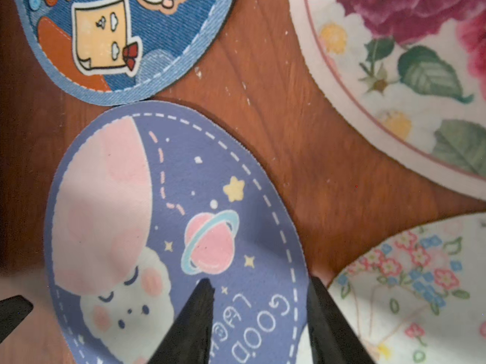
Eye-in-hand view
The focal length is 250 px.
> Along the approach vector, what's the offset from the TCP to the dark blue bunny coaster at 167,212? (Unit: millimetres)
approximately 42 mm
> Where does the dark blue bunny coaster at 167,212 sit, left or right, with respect to the gripper?
left
